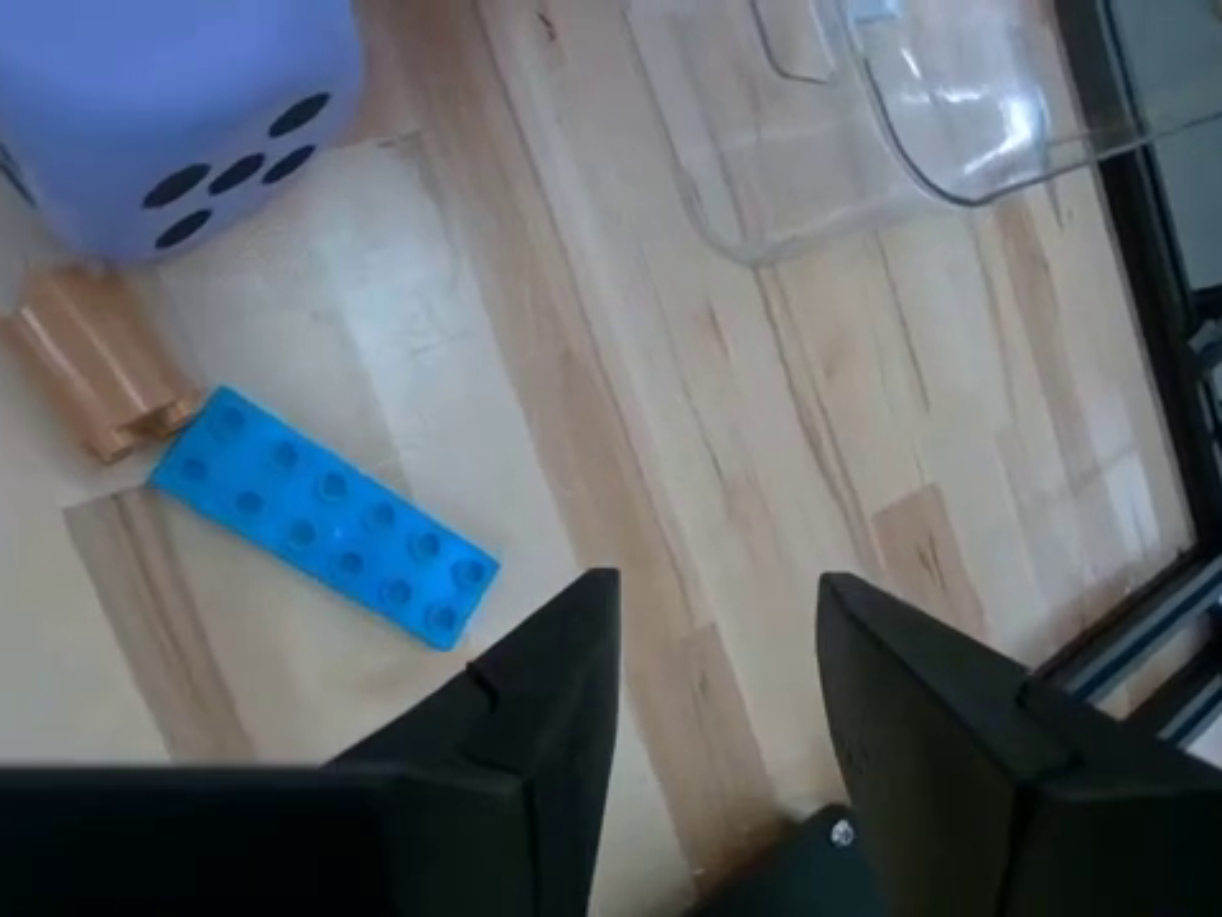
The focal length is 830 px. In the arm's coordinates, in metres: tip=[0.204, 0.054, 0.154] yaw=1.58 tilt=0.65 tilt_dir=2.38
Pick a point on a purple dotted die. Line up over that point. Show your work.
Purple dotted die: at (138, 90)
Spot straight below the gripper: (432, 566)
Gap right in the image ~ -0.077 m
Gap up in the image ~ 0.096 m
Image right, in the arm's axes = (cos(yaw), sin(yaw)) = (cos(1.58), sin(1.58)) = (-0.009, 1.000)
Image up, in the arm's axes = (-sin(yaw), cos(yaw)) = (-1.000, -0.009)
Move = gap right * image right + gap up * image up = -0.077 * (-0.009, 1.000) + 0.096 * (-1.000, -0.009) = (-0.095, -0.078) m
New position = tip + move = (0.204, 0.054) + (-0.095, -0.078) = (0.109, -0.024) m
Length of the move = sqrt((-0.095)**2 + (-0.078)**2) = 0.123 m
Lined up already (within 0.02 m)? 0.123 >= 0.02, so no
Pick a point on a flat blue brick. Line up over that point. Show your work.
Flat blue brick: at (327, 518)
Spot straight below the gripper: (432, 566)
Gap right in the image ~ -0.031 m
Gap up in the image ~ 0.014 m
Image right, in the arm's axes = (cos(yaw), sin(yaw)) = (cos(1.58), sin(1.58)) = (-0.009, 1.000)
Image up, in the arm's axes = (-sin(yaw), cos(yaw)) = (-1.000, -0.009)
Move = gap right * image right + gap up * image up = -0.031 * (-0.009, 1.000) + 0.014 * (-1.000, -0.009) = (-0.014, -0.031) m
New position = tip + move = (0.204, 0.054) + (-0.014, -0.031) = (0.190, 0.023) m
Length of the move = sqrt((-0.014)**2 + (-0.031)**2) = 0.034 m
Lined up already (within 0.02 m)? 0.034 >= 0.02, so no
